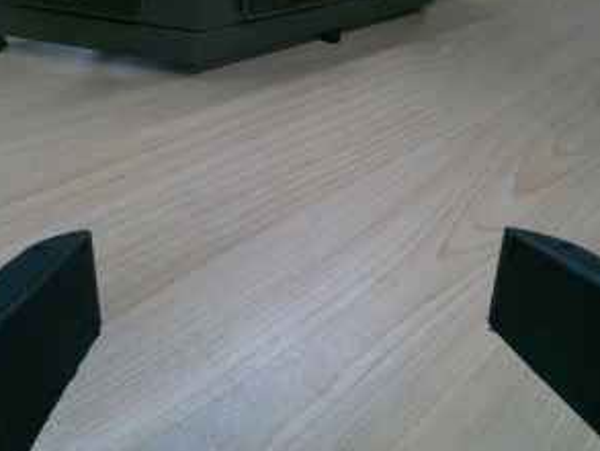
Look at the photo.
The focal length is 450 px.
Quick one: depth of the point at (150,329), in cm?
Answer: Approx. 14.2 cm
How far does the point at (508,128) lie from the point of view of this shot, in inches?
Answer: Approx. 11.2 in
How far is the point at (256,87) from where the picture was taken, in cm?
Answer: Approx. 26.8 cm
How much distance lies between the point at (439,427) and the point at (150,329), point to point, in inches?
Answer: Approx. 3.7 in
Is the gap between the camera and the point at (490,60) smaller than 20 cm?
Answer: No
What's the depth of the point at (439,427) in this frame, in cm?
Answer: Approx. 13.9 cm
